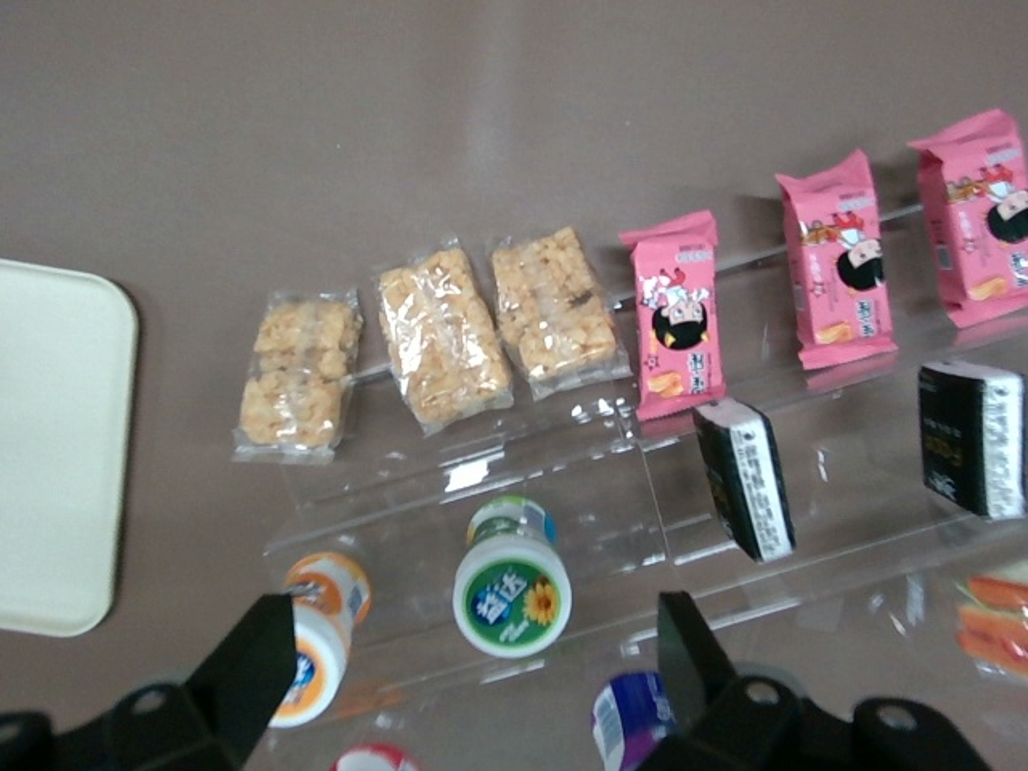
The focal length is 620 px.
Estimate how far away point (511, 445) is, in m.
0.45
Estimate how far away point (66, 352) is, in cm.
43.5
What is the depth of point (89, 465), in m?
0.44
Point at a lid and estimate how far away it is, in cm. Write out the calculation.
Position in the image: (511, 587)
Edge pixels: (512, 535), (512, 657)
Size in pixels = 657 - 535 = 122 px
True size ≈ 5.8 cm
Distance from the camera = focal length · true size / size in pixels = 620 · 5.8 / 122 = 29.5 cm
